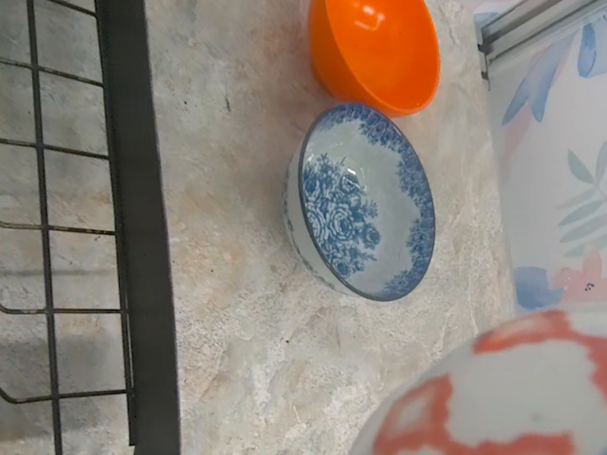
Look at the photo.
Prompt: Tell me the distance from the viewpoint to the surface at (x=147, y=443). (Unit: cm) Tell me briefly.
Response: The z-distance from the camera to the surface at (x=147, y=443) is 22.1 cm.

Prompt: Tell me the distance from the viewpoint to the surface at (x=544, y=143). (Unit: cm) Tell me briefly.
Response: The z-distance from the camera to the surface at (x=544, y=143) is 60.6 cm.

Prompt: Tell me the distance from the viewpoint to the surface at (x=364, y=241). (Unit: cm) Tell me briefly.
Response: The z-distance from the camera to the surface at (x=364, y=241) is 39.4 cm.

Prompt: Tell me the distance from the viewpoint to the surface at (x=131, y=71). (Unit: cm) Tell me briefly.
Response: The z-distance from the camera to the surface at (x=131, y=71) is 25.9 cm.

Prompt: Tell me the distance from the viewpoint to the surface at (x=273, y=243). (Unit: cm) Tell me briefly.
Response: The z-distance from the camera to the surface at (x=273, y=243) is 36.2 cm.

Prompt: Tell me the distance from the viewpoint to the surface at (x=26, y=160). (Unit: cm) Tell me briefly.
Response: The z-distance from the camera to the surface at (x=26, y=160) is 27.3 cm.

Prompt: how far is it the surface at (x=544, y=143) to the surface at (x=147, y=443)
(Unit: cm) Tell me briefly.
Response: The real-world distance between the surface at (x=544, y=143) and the surface at (x=147, y=443) is approximately 53.2 cm.

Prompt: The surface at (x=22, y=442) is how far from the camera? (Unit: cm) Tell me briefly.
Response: From the viewpoint of this photo, the surface at (x=22, y=442) is 24.3 cm away.

